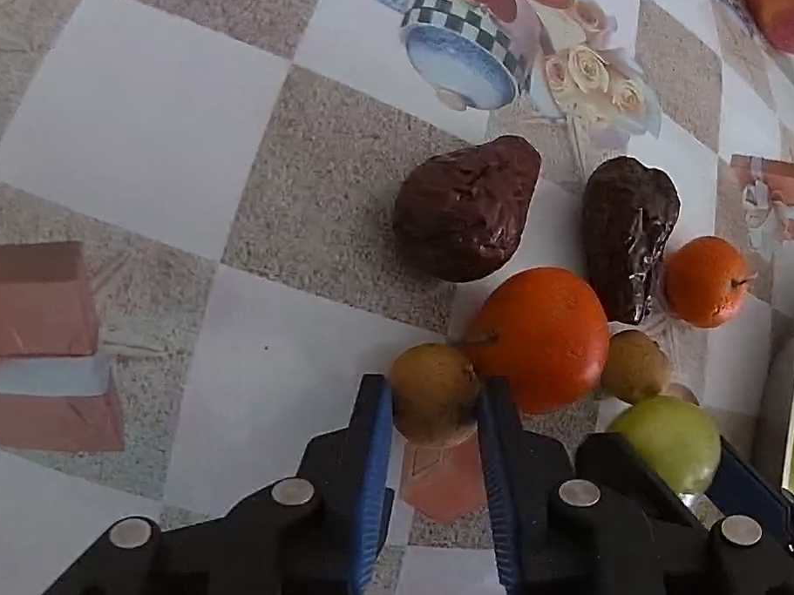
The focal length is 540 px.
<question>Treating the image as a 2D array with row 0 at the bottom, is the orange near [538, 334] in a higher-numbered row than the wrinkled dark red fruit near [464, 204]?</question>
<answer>no</answer>
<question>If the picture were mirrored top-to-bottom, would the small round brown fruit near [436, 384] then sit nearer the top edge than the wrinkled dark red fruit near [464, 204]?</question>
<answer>yes</answer>
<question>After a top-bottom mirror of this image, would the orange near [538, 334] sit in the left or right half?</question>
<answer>right</answer>
